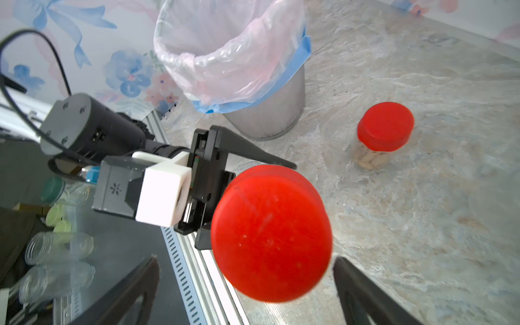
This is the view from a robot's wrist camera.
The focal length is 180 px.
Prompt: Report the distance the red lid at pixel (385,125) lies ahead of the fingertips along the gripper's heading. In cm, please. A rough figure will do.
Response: 21 cm.

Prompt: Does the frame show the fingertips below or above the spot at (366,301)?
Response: Above.

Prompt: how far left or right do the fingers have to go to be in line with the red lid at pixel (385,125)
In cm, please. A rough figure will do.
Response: Right by 21 cm.

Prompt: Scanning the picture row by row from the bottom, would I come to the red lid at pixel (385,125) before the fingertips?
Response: No.

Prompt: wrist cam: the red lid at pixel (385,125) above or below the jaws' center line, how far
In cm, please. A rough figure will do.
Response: Up by 1 cm.

